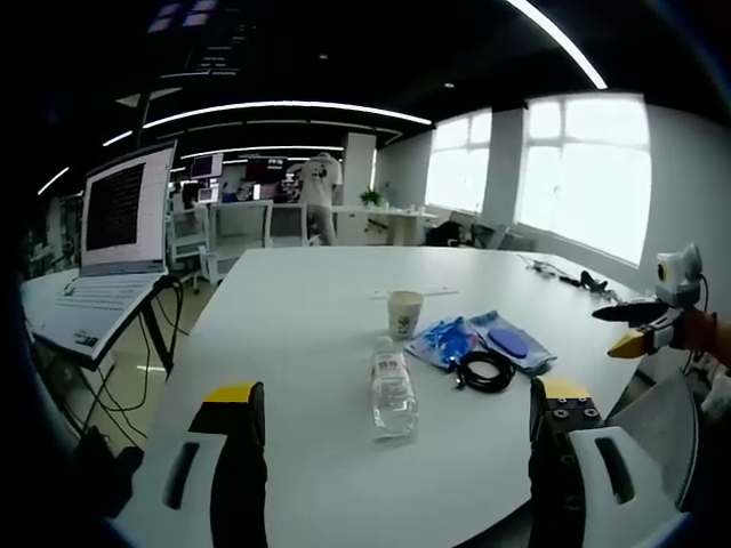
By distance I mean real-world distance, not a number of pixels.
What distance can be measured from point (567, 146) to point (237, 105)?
15.263 feet

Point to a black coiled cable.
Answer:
(487, 370)

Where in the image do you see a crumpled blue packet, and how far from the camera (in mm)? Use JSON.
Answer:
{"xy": [448, 340], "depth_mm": 452}

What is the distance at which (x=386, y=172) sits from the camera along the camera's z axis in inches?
241.26

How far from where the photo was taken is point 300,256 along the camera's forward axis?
3.138 feet

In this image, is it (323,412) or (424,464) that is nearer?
(424,464)

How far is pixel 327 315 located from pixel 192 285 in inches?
100.76

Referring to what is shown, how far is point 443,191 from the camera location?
4.121 meters

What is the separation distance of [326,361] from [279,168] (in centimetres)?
327.9

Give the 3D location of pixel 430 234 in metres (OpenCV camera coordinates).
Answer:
(0.501, -0.582, 2.918)

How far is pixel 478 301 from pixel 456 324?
243mm

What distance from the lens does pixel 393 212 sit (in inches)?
134.11

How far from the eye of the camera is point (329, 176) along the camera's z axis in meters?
2.520

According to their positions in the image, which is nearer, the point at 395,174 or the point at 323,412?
the point at 323,412

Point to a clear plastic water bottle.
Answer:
(394, 393)

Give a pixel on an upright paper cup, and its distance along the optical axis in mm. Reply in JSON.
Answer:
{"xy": [404, 314], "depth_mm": 454}

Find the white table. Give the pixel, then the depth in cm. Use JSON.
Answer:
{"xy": [297, 344], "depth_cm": 42.0}

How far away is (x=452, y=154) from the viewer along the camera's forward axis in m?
3.770

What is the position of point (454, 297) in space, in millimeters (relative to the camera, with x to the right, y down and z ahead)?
(192, 46, 703)

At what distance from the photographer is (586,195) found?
1.778m

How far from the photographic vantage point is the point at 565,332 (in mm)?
534

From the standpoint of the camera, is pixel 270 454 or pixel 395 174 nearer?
pixel 270 454
